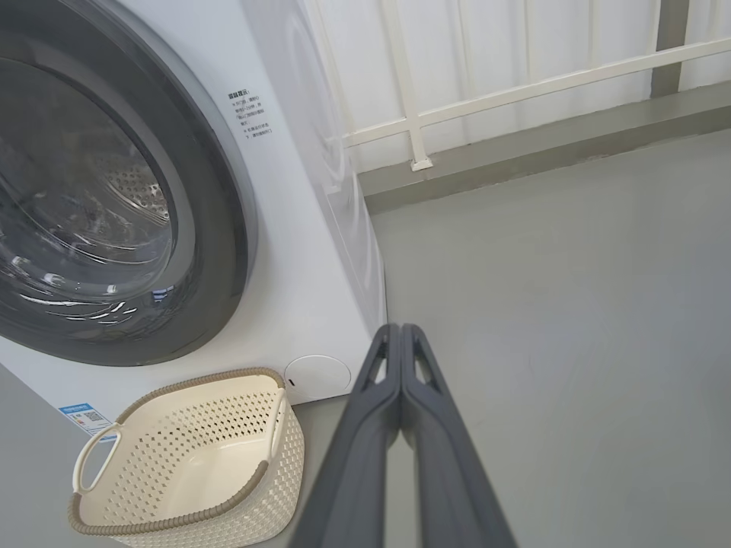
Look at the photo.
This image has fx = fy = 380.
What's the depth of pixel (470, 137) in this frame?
1144 mm
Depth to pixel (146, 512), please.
533 mm
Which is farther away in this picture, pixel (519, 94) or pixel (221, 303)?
Pixel (519, 94)
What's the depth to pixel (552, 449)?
435 mm
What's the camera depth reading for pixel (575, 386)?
489 mm
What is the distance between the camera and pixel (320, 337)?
517 mm
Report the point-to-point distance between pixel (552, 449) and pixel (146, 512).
559 mm
